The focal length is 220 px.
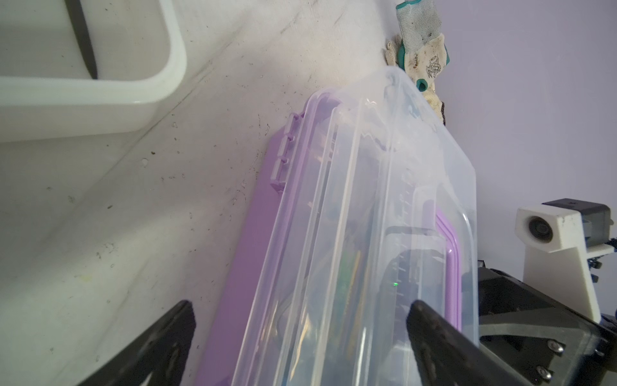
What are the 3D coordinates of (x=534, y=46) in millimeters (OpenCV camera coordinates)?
(427, -251, 400)

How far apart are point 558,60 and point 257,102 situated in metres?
0.55

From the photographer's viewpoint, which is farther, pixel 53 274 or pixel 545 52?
pixel 545 52

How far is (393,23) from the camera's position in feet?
1.31

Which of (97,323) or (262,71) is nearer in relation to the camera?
(97,323)

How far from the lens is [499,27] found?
420 mm

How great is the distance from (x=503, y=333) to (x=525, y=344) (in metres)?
0.02

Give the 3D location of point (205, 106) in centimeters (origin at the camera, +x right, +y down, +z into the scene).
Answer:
(-8.1, -6.4, 17.6)

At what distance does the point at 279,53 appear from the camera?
0.23 m

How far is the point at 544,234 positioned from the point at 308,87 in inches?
10.29

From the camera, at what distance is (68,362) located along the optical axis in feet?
0.39

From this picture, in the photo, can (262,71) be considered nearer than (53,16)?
No

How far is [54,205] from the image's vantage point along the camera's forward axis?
0.396 ft

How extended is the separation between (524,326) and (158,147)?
12.05 inches

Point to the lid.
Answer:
(367, 200)

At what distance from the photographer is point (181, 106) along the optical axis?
0.17 m

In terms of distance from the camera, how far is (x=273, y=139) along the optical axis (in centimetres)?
21.0

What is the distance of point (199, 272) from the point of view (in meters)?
0.16
